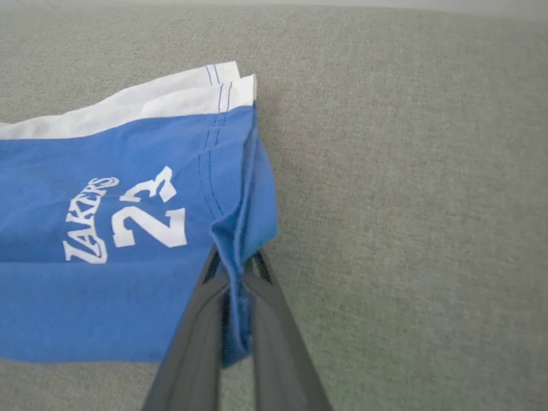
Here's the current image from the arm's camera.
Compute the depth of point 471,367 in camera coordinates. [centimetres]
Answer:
about 12.4 cm
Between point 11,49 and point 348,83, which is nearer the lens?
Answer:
point 348,83
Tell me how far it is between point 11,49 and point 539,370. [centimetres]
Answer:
about 46.3 cm
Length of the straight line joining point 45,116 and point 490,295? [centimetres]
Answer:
about 30.3 cm
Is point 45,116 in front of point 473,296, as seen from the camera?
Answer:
no
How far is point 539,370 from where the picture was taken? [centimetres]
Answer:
about 12.3 cm
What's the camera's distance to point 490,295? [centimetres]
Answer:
about 13.5 cm
